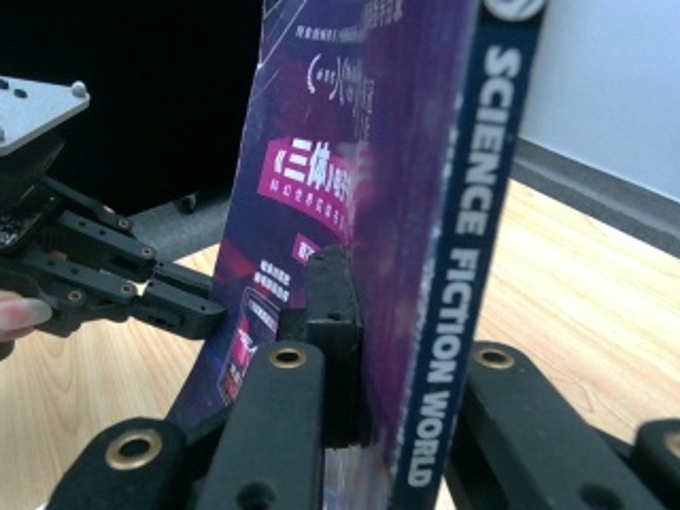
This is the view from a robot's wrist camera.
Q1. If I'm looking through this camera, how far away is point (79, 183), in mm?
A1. 1219

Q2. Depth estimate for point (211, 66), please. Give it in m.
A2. 1.258

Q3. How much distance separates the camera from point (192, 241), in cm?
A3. 148.5

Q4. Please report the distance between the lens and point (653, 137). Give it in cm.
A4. 132.2

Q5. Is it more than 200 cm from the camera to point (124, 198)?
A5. nope

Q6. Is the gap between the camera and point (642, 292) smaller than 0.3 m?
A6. nope

